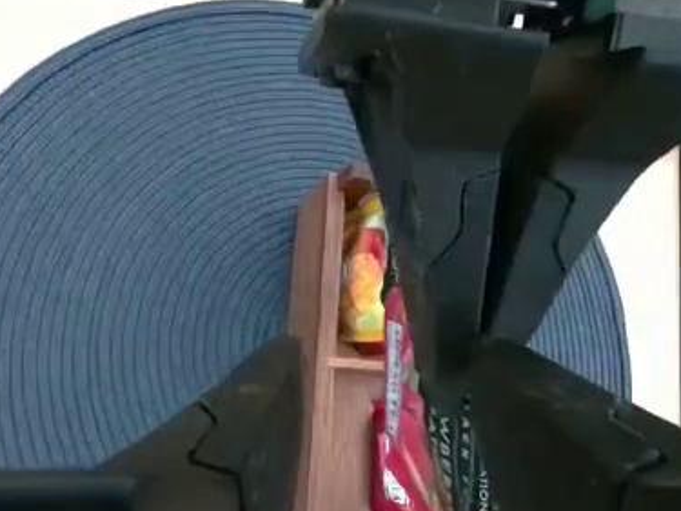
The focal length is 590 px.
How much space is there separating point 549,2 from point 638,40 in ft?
0.06

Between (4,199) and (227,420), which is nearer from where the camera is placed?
(227,420)

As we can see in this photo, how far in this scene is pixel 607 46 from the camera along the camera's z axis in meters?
0.08

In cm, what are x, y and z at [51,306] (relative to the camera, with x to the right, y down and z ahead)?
(-12.4, 2.2, 24.9)

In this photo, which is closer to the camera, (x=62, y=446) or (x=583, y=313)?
(x=62, y=446)

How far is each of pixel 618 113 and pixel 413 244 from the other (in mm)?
37

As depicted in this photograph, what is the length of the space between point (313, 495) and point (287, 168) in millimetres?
158

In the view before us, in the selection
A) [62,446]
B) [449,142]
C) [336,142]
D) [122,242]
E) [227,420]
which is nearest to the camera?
[227,420]

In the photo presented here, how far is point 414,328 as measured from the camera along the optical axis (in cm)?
10.8

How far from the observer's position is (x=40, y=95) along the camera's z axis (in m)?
0.27

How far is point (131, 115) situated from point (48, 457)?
15.6cm

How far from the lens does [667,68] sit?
3.22 inches

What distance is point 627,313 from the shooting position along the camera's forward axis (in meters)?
0.36

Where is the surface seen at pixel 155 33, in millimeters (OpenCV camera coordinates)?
(-93, -111, 290)

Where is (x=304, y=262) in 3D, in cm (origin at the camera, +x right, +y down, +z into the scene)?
(-1.7, 0.3, 27.3)

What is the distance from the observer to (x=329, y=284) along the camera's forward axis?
24.4 centimetres

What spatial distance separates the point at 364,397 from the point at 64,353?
0.14 m

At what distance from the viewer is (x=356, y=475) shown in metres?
0.28

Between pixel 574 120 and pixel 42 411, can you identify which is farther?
pixel 42 411

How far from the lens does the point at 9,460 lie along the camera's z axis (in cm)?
23.2

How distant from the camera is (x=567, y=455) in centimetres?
7.1

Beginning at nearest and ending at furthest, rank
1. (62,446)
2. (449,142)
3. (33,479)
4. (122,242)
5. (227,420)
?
(33,479), (227,420), (449,142), (62,446), (122,242)

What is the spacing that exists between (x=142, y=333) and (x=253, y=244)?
66 mm
